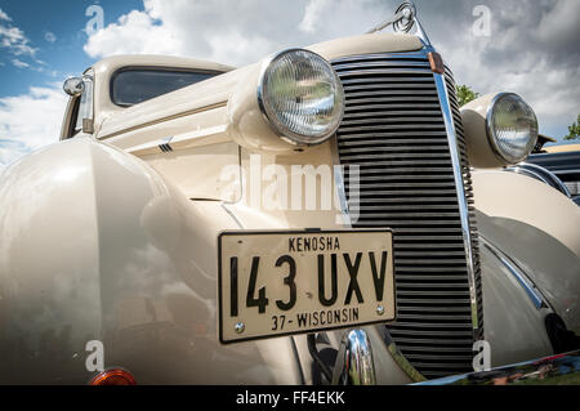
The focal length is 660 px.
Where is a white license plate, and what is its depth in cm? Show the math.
Position in the image: (303, 282)
Edge pixels: (218, 290), (392, 273)
Apparent size = √((392 − 218)² + (290 − 273)²) = 175 px
True size ≈ 29.2 cm
Distance from the camera = focal length × true size / apparent size = 660 × 29.2 / 175 = 110.1 cm
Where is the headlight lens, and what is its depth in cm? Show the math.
Position in the image: (302, 97)
Edge pixels: (282, 53), (321, 142)
Apparent size = √((321 − 282)² + (142 − 53)²) = 97 px
True size ≈ 18.3 cm
Distance from the camera = focal length × true size / apparent size = 660 × 18.3 / 97 = 124.5 cm
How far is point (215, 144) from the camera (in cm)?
156.7
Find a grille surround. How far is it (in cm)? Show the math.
Position in the image: (416, 201)
Edge pixels: (386, 54), (453, 374)
Apparent size = √((453 − 386)² + (374 − 54)²) = 327 px
True size ≈ 68.2 cm
Distance from the camera = focal length × true size / apparent size = 660 × 68.2 / 327 = 137.7 cm
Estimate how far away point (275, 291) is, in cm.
108.8
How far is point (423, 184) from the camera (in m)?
1.38
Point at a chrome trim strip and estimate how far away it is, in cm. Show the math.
Position in the image: (459, 187)
Edge pixels: (431, 48), (477, 331)
Apparent size = √((477 − 431)² + (331 − 48)²) = 287 px
True size ≈ 62.7 cm
Distance from the camera = focal length × true size / apparent size = 660 × 62.7 / 287 = 144.2 cm
